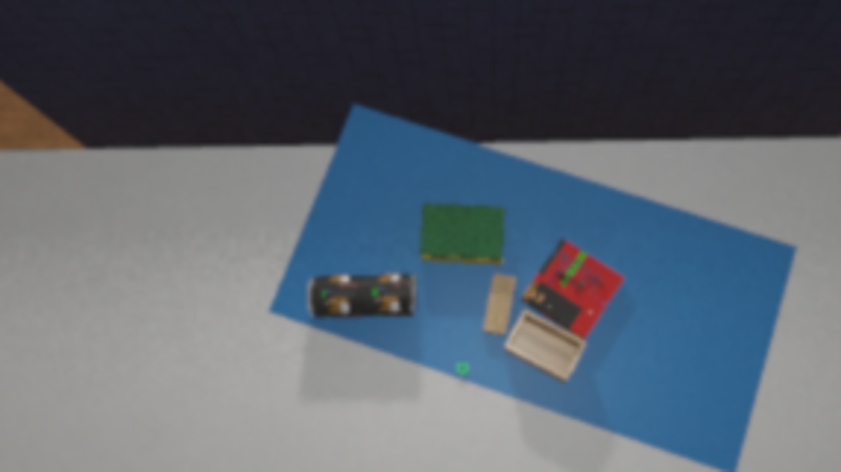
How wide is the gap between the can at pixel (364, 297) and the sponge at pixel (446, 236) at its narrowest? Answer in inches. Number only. 1
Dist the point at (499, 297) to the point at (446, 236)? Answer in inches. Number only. 4
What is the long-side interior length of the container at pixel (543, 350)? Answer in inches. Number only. 3
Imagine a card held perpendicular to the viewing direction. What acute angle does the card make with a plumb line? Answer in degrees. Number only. 73
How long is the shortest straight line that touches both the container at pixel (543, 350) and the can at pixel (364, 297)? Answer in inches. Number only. 5
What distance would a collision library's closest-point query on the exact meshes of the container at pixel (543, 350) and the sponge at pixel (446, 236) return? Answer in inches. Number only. 3
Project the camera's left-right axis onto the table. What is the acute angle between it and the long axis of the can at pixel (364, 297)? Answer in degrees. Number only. 0
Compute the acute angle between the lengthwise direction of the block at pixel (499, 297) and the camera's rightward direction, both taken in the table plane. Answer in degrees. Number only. 78
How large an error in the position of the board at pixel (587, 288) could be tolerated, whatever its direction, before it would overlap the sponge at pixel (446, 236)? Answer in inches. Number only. 2
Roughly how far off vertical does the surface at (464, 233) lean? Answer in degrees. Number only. 90
